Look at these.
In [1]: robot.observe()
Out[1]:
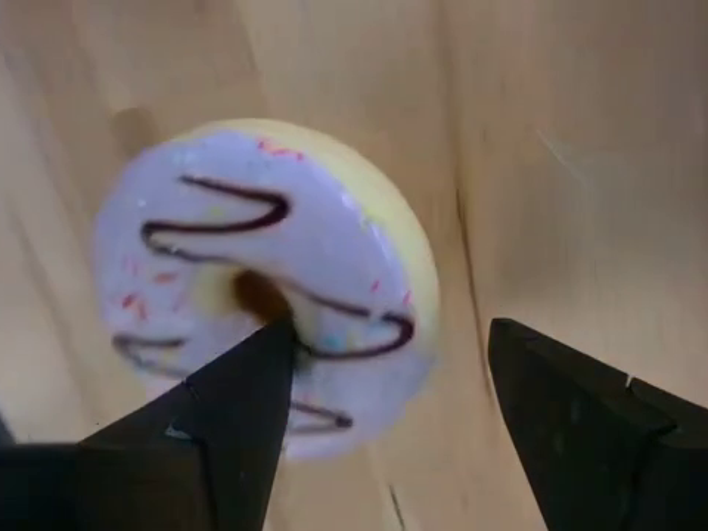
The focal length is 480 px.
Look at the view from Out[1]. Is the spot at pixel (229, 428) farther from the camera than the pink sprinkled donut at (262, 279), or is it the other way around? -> The pink sprinkled donut at (262, 279)
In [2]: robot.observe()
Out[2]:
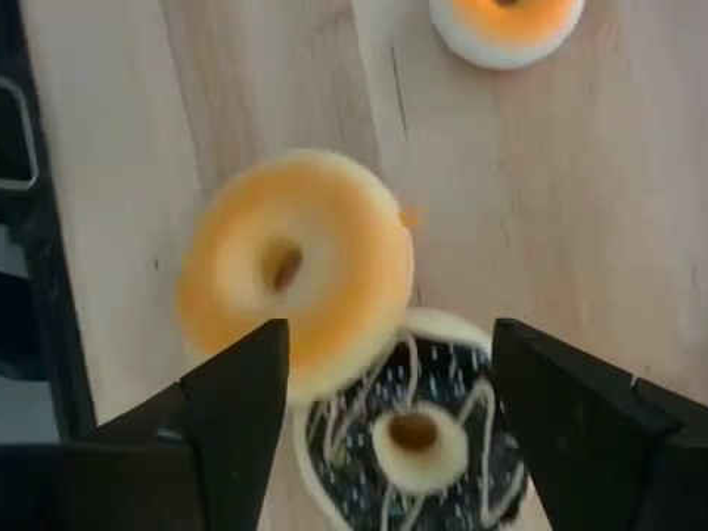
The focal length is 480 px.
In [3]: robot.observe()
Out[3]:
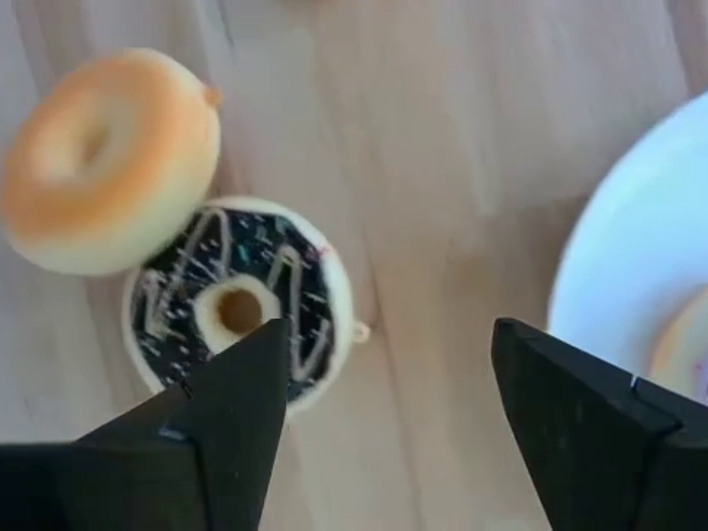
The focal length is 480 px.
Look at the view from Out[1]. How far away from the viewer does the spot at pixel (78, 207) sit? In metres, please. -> 0.134 m
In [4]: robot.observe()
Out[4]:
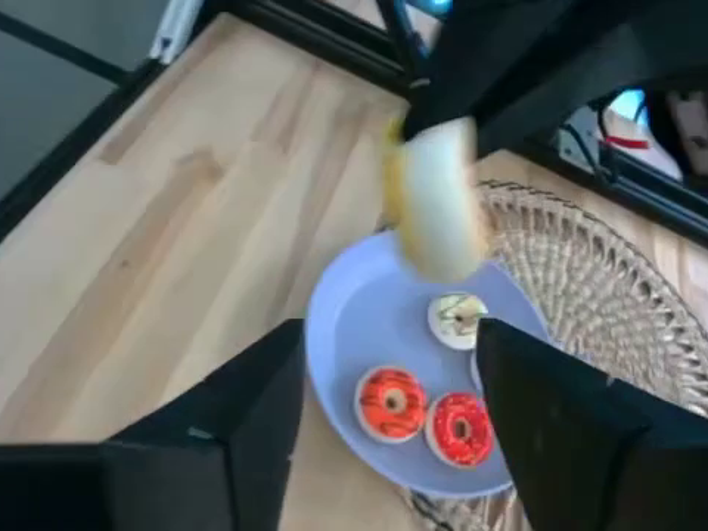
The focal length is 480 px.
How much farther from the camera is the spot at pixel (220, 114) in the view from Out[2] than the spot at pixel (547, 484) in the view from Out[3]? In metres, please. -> 0.106 m
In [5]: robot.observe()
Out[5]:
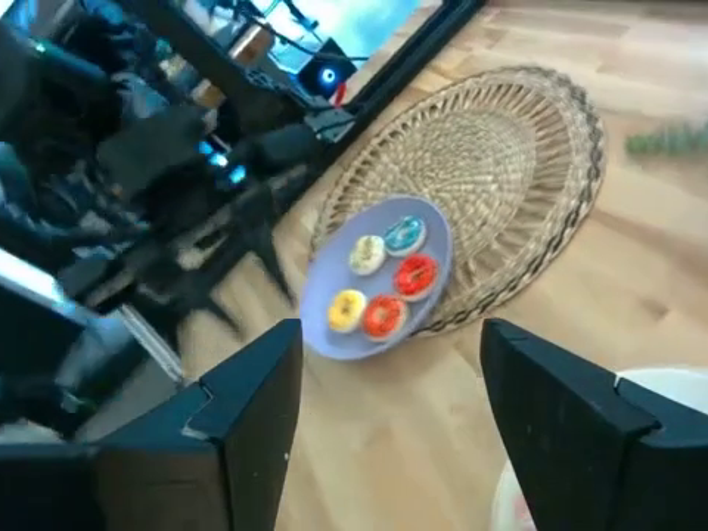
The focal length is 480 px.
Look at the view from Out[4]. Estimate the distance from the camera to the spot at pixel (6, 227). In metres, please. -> 0.319 m
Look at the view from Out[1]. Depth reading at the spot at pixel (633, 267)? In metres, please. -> 0.109 m
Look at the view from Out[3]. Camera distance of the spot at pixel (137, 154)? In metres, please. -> 0.144 m
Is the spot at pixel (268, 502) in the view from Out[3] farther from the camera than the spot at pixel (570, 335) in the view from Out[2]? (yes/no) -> Yes
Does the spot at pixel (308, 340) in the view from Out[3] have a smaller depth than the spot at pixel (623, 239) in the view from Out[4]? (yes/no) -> Yes
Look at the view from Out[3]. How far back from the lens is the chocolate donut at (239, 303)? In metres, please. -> 0.168 m
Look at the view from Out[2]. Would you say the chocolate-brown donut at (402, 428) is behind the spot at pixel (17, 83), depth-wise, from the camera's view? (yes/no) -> No
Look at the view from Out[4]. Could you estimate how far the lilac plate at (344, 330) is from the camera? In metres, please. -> 0.341 m
